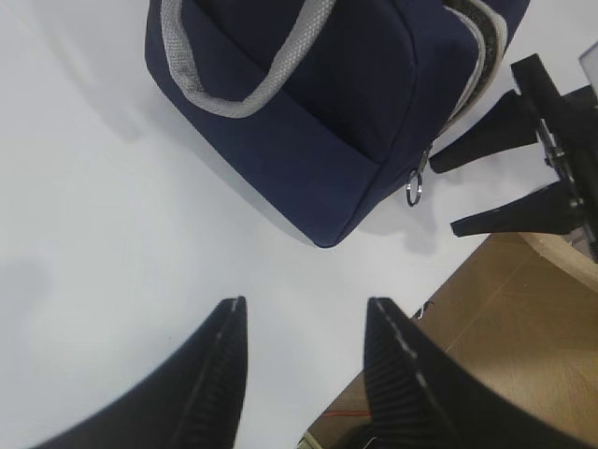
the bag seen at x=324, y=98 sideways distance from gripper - 1.0 cm to the right.
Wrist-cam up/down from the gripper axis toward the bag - Up.
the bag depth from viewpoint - 25.5 cm.
